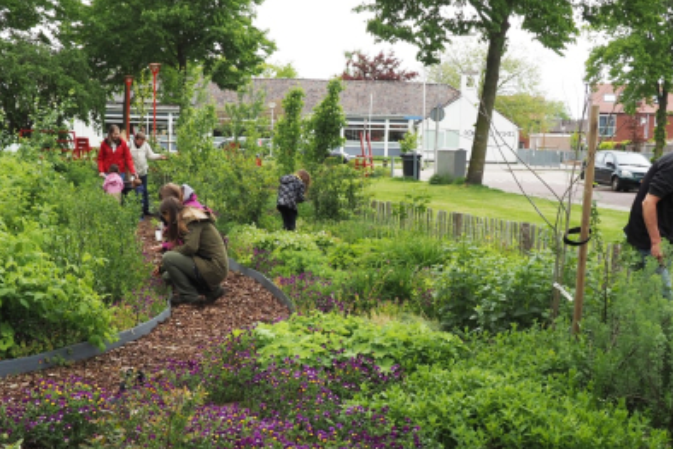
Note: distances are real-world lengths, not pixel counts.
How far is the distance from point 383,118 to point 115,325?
59946mm

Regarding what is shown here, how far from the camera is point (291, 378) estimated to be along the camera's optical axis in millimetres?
5376

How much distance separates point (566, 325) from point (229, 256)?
653cm

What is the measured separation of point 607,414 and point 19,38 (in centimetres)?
3503

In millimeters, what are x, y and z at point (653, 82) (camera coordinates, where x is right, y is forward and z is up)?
(13269, 35275, 5937)

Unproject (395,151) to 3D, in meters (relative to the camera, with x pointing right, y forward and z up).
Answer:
(4.73, 67.98, 5.85)

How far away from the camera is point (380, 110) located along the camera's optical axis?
66.6 m

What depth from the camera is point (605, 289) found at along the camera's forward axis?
611 centimetres

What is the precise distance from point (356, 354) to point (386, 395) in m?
0.69

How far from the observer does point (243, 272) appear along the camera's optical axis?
11.3m

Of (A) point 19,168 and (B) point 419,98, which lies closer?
(A) point 19,168

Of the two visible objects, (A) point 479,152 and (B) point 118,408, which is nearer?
(B) point 118,408

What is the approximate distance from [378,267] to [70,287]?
403cm

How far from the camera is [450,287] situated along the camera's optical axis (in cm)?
774

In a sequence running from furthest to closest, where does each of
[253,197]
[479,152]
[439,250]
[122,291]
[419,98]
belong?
[419,98]
[479,152]
[253,197]
[439,250]
[122,291]

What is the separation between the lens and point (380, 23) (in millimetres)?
27220

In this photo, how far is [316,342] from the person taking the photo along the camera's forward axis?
610 cm

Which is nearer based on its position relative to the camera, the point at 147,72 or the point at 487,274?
the point at 487,274

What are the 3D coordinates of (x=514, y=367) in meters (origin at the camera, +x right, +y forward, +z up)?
(1.22, 5.70, -0.98)

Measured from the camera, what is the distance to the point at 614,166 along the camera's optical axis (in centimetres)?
2901

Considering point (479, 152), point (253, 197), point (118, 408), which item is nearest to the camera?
point (118, 408)

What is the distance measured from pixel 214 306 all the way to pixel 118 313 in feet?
5.31

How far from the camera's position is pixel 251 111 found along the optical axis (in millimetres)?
23490
